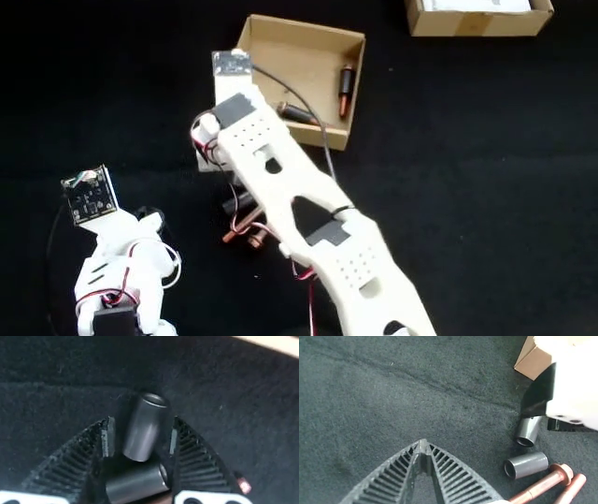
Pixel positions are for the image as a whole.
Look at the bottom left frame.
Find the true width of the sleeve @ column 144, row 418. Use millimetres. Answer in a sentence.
The width of the sleeve @ column 144, row 418 is 18 millimetres.
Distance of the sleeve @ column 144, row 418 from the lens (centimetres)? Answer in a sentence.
Looking through the camera, the sleeve @ column 144, row 418 is about 13.2 centimetres away.
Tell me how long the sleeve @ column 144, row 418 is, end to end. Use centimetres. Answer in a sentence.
The span of the sleeve @ column 144, row 418 along its longest direction is 3.8 centimetres.
